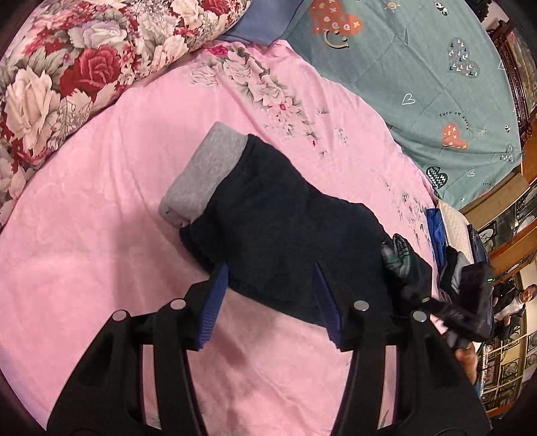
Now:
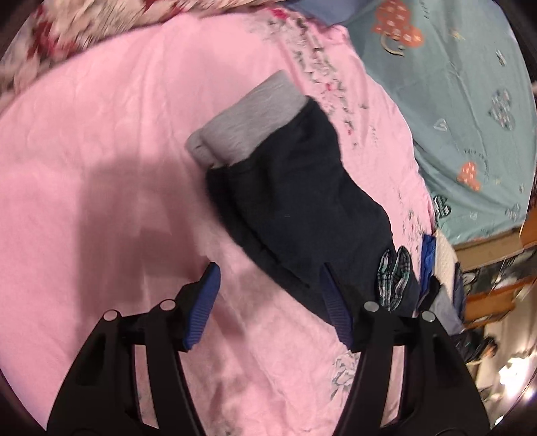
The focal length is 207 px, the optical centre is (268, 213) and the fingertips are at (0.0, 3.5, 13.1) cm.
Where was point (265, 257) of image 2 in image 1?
[245, 289]
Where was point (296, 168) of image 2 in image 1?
[249, 206]
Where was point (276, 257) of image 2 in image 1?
[253, 287]
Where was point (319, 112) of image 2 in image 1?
[261, 147]
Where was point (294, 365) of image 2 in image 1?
[302, 373]
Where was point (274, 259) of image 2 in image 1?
[252, 289]
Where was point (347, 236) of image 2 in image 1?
[324, 247]
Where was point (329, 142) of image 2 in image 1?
[280, 169]
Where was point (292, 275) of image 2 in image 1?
[271, 298]
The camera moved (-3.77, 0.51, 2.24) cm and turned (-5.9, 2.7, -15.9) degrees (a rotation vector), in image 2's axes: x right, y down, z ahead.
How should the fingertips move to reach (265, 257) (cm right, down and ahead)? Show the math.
Match in image 1: (245, 289)
Lens distortion: small
Corrected for the turn = (245, 289) rotated by (5.9, -2.7, 15.9) degrees = (219, 256)
Parallax in x = 219 - 265 = -46 px
Pixels from centre = 219 - 268 = -49 px
Depth = (focal length · move right - pixels from centre · move ahead) / parallax = (207 · (-3.77) - (-49) · 2.24) / (-46) = (-780.39 - (-109.76)) / (-46) = -670.63 / (-46) = 14.6 cm
Right of the camera = (x - centre x) · depth / focal length = (265 - 268) · 14.6 / 207 = -0.2 cm
Down from the camera = (y - centre y) · depth / focal length = (257 - 213) · 14.6 / 207 = 3.1 cm
From the fingertips = (right, down, depth) - fingertips = (-0.2, 3.1, 14.6) - (0.0, 3.5, 13.1) = (-0.2, -0.4, 1.5) cm
Would closing now pinch that exact spot? no
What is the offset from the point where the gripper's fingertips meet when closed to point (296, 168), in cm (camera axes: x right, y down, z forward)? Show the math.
Match in image 1: (249, 206)
Lens distortion: small
Corrected for the turn = (249, 206) rotated by (5.9, -2.7, 15.9) degrees = (245, 178)
Parallax in x = 245 - 296 = -51 px
Pixels from centre = 245 - 268 = -23 px
Depth = (focal length · move right - pixels from centre · move ahead) / parallax = (207 · (-3.77) - (-23) · 2.24) / (-51) = (-780.39 - (-51.52)) / (-51) = -728.87 / (-51) = 14.3 cm
Right of the camera = (x - centre x) · depth / focal length = (296 - 268) · 14.3 / 207 = 1.9 cm
Down from the camera = (y - centre y) · depth / focal length = (168 - 213) · 14.3 / 207 = -3.1 cm
From the fingertips = (right, down, depth) - fingertips = (1.9, -3.1, 14.3) - (0.0, 3.5, 13.1) = (1.9, -6.6, 1.2) cm
Would closing now pinch that exact spot? no
